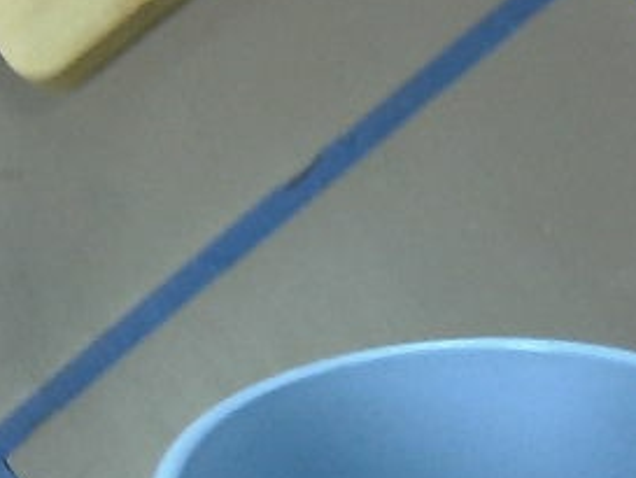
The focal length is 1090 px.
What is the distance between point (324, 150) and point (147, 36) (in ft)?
0.238

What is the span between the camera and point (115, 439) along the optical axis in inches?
12.63

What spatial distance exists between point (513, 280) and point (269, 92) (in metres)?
0.096

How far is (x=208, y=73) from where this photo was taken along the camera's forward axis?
13.47 inches

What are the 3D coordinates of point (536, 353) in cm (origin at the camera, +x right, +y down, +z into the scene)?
(3.4, 1.8, 16.6)

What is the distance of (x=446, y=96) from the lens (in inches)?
12.53

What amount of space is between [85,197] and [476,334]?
0.130 meters

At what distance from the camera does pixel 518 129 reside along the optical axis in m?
0.309

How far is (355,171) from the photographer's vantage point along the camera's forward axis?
32.0 cm

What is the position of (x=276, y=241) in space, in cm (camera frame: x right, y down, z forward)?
(-1.2, 0.1, 32.2)

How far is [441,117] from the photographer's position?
31.7cm

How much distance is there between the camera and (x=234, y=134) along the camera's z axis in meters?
0.335

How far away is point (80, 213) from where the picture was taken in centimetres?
34.3

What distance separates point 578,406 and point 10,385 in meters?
0.218

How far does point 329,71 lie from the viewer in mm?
331

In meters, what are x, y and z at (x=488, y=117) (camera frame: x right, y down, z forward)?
(0.049, -0.035, 0.313)

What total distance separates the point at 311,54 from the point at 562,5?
0.076 m
